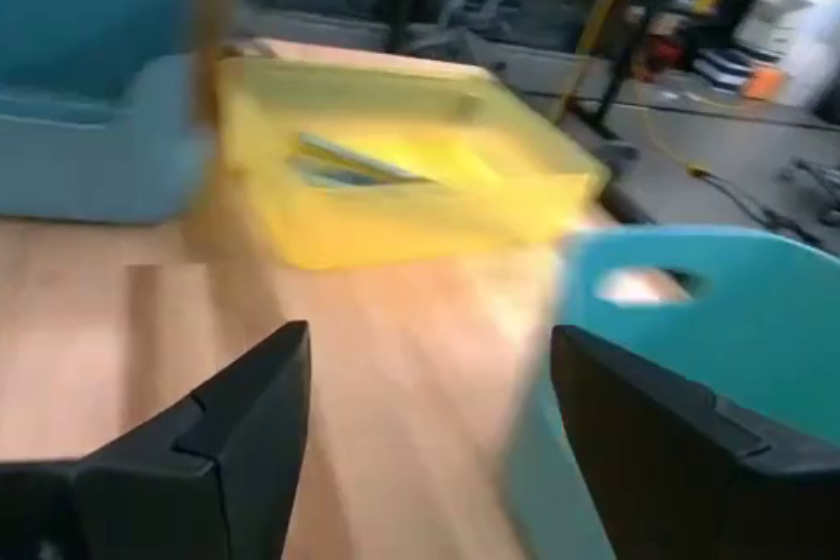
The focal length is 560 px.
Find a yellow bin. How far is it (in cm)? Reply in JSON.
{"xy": [445, 127], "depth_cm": 55.9}
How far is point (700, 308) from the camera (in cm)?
29.0
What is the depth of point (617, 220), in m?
0.52
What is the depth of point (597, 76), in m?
3.83
